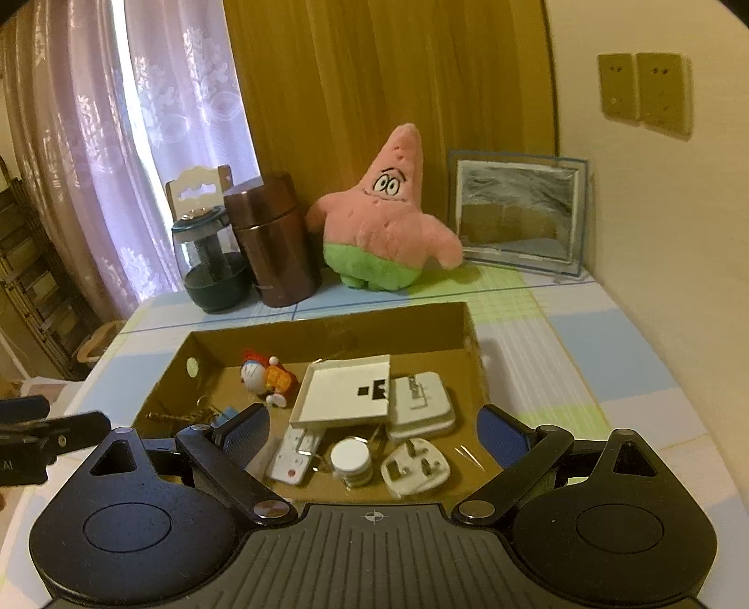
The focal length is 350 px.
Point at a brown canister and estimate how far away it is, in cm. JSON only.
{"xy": [263, 208], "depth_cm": 45.9}
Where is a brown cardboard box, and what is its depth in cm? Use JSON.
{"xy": [427, 337], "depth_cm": 38.4}
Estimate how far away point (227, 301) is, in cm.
54.4
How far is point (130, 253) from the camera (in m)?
1.458
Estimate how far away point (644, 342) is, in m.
0.333
